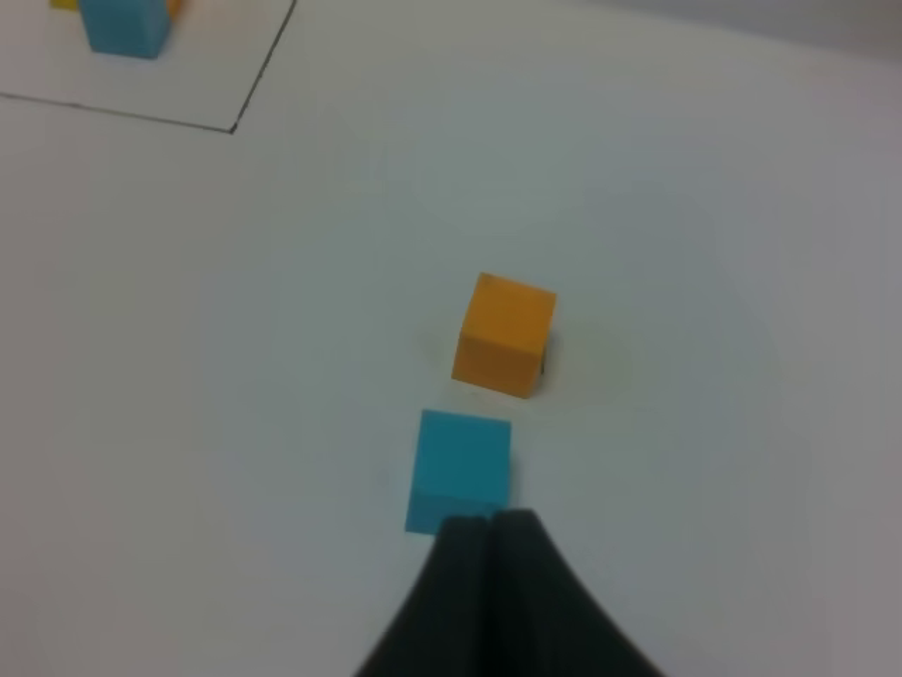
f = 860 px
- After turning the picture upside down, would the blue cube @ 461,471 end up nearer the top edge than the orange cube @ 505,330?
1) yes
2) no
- 1
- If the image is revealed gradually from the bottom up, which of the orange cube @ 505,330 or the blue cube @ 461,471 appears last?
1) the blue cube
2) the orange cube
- 2
